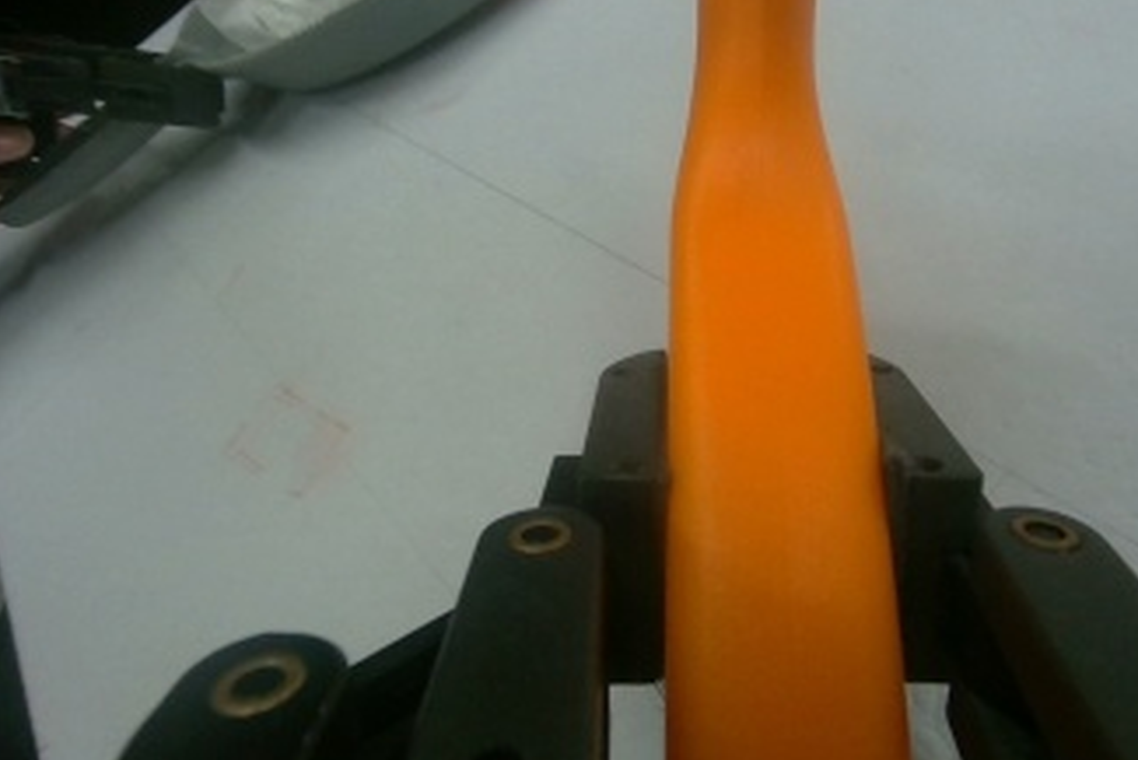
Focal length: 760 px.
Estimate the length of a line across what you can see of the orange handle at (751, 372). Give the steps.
Actual span ≈ 2.2 cm
Edge pixels: (672, 375), (868, 368)
Span in the image = √((868 - 672)² + (375 - 368)²) = 196 px
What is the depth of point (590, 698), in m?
0.052
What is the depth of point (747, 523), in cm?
7.6
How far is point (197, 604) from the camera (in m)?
0.207
